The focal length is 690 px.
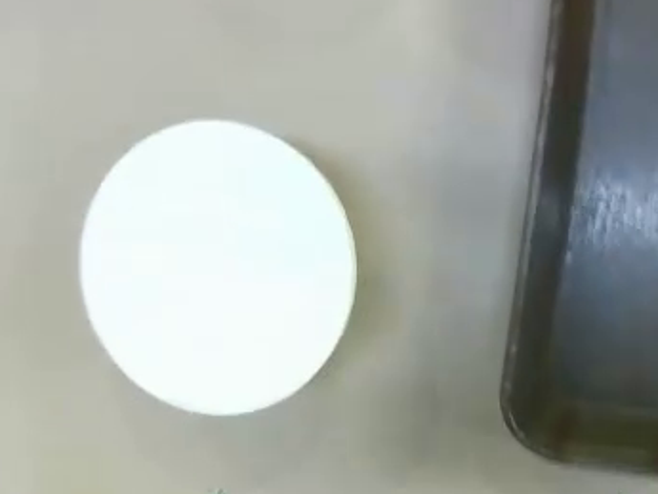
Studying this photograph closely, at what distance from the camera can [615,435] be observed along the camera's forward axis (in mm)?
263

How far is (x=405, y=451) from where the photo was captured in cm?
29.7

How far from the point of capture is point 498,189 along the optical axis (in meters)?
0.278

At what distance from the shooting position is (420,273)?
289 millimetres

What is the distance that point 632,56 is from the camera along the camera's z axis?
257 millimetres

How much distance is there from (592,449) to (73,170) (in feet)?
0.887

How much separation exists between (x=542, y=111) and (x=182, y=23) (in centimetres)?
16.8

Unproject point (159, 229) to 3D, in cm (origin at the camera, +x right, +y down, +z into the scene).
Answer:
(-6.8, -0.8, 27.2)

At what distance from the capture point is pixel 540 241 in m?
0.256

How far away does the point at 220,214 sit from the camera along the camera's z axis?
270mm

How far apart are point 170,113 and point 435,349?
0.526 ft

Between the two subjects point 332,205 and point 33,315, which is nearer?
point 332,205

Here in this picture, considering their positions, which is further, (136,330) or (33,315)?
(33,315)

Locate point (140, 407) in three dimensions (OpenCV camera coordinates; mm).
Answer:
(-95, 77, 329)

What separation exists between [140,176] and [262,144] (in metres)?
0.052

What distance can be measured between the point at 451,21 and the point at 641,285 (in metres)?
0.135

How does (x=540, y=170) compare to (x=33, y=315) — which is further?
(x=33, y=315)

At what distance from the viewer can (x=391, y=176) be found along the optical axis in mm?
289

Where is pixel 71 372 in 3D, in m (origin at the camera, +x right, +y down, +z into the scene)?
(-0.134, 0.062, 0.338)

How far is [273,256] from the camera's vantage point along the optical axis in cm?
26.5

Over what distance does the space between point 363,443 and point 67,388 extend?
0.518 ft
